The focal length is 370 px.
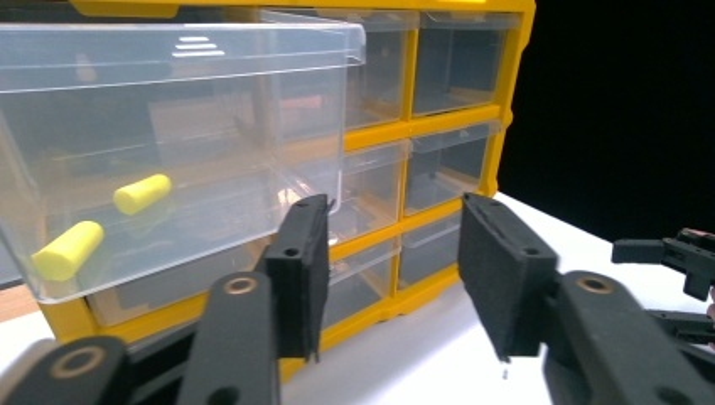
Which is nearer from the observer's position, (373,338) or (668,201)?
(373,338)

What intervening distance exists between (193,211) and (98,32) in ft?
0.201

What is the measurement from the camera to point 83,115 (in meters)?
0.097

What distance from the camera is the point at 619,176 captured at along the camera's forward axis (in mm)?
1097

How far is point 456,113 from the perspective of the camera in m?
0.332

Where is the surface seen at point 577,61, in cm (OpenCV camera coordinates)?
(68.4, -44.1, 113.3)

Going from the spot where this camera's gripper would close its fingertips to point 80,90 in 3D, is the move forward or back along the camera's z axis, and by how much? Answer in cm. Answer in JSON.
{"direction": "back", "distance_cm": 2.0}

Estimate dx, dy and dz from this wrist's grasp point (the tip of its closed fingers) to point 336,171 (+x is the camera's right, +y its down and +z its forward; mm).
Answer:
(-19, -21, 45)

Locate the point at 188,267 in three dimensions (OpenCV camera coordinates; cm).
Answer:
(-11.2, 4.3, 24.1)

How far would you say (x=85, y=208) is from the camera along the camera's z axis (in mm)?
109

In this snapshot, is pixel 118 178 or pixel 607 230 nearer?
pixel 118 178

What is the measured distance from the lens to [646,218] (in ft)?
3.490

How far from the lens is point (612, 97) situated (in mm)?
1067

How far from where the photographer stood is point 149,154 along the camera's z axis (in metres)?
0.112

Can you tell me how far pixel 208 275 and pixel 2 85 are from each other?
19.1cm

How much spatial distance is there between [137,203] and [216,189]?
0.083 ft

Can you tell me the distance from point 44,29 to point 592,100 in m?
1.329

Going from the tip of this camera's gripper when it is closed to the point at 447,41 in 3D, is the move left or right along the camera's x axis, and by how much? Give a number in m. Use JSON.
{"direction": "right", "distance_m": 0.063}

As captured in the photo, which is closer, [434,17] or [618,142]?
[434,17]

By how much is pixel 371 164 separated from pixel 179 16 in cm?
15.4

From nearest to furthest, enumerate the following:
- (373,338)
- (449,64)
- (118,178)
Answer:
(118,178), (449,64), (373,338)

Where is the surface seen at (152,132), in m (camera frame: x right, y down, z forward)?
(-0.062, -0.021, 0.110)

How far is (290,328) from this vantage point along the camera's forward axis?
0.261ft

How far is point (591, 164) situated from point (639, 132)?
160 mm

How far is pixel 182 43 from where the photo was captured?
9.6cm

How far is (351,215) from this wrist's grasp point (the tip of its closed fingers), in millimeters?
193

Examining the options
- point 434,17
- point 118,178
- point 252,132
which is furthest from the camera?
point 434,17
